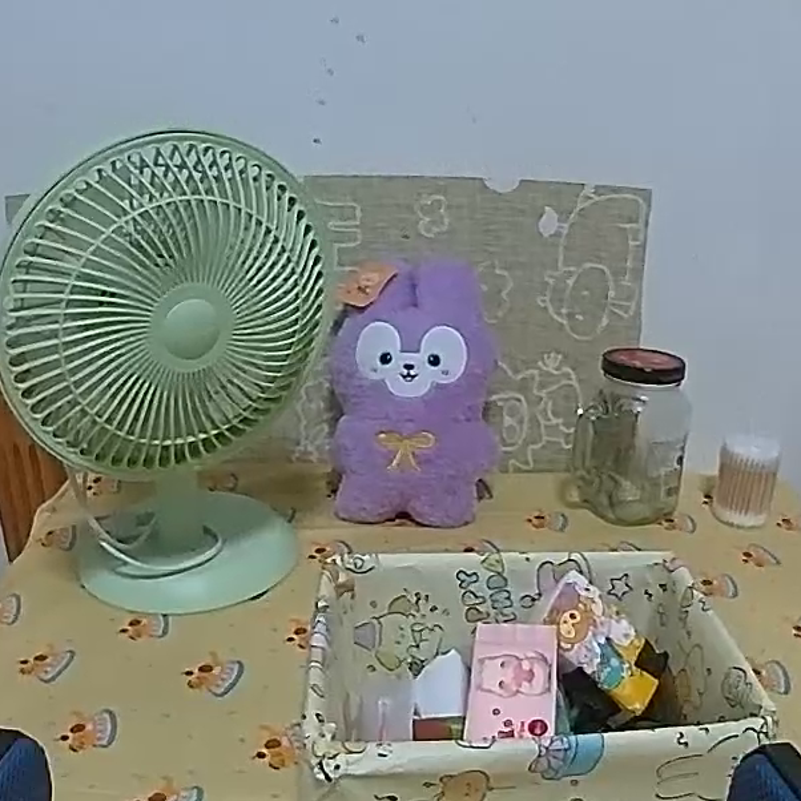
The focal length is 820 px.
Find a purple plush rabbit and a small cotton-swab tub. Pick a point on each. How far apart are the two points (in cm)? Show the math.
Purple plush rabbit: at (413, 413), depth: about 64.8 cm
Small cotton-swab tub: at (747, 480), depth: about 66.2 cm
Gap in the image plane: about 29.6 cm
Depth gap = 66.2 - 64.8 = 1.4 cm
Total distance = sqrt(gap in the image plane^2 + depth gap^2) = sqrt(29.6^2 + 1.4^2) = 29.6 cm
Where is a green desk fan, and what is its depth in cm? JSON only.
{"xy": [164, 358], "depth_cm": 43.9}
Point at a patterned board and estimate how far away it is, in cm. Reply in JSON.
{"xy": [560, 278], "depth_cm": 70.7}
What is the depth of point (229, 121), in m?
0.642
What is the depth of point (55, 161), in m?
0.645
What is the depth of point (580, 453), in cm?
69.9
